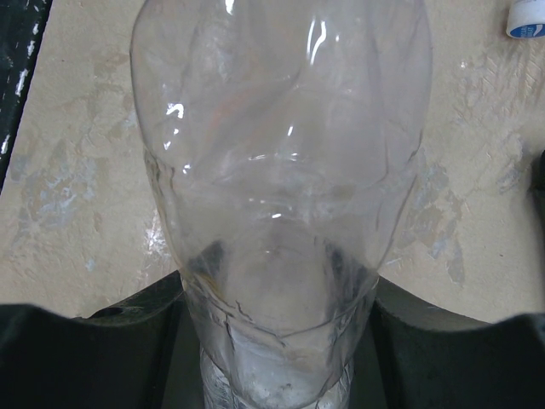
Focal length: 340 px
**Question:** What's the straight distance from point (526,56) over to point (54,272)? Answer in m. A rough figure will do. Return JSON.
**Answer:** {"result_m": 0.37}

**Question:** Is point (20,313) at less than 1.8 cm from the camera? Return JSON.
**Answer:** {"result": false}

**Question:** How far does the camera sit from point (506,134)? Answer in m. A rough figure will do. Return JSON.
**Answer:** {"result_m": 0.24}

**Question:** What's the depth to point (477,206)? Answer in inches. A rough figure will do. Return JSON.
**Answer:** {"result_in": 10}

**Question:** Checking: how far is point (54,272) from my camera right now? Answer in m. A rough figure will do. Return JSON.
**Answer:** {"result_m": 0.24}

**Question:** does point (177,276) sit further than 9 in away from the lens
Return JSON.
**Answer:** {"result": false}

